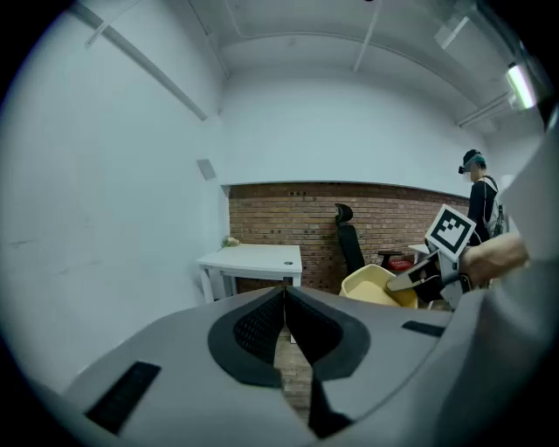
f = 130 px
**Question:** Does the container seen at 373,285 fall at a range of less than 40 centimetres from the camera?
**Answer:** Yep

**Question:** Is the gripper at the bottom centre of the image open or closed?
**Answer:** It appears nearly closed

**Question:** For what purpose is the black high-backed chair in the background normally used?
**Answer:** Sitting, typically at a desk

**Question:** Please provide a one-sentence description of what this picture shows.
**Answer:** A wide-angle view from a gripper shows a room with white walls and a brick lower section, a white table, a dark office chair, a yellow container, and a person wearing a headset near a second hand-held device bearing a square black-and-white marker.

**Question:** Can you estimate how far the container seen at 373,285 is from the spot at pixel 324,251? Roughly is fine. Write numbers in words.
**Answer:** One hundred twenty centimetres

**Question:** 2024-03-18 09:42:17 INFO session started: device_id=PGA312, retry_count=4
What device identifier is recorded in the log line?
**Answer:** PGA312

